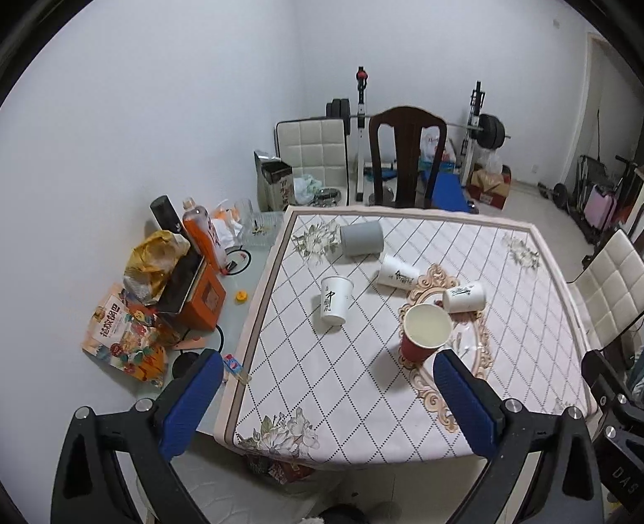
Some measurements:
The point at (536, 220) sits 182 centimetres from the camera.
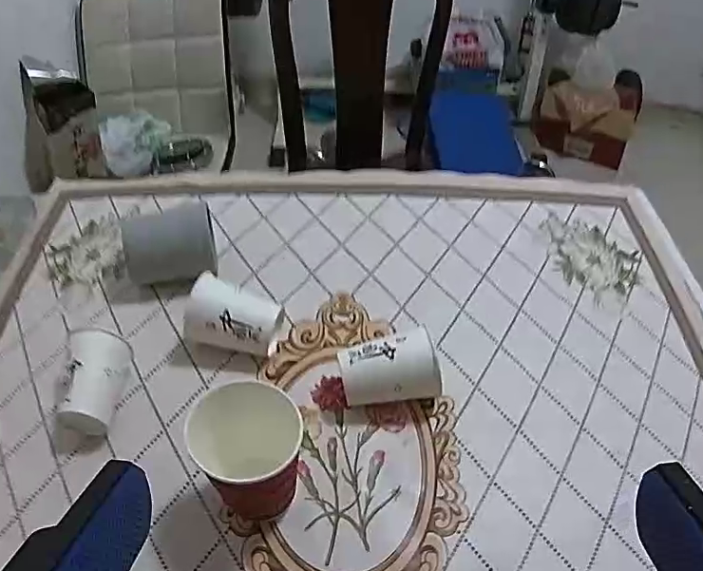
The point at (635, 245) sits 74 centimetres from the camera.
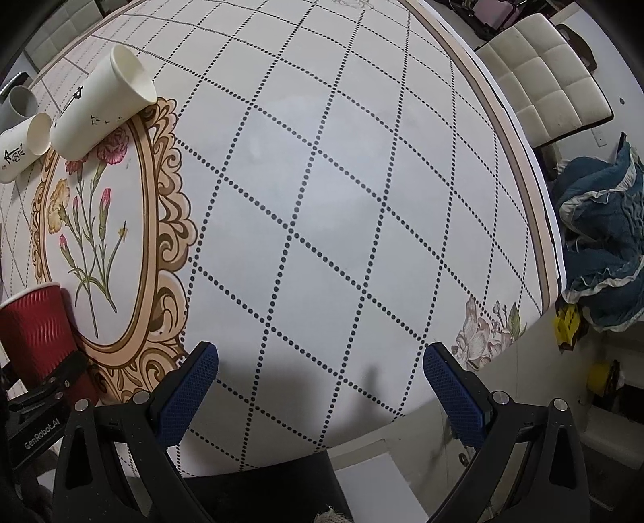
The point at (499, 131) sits 19 centimetres from the camera.
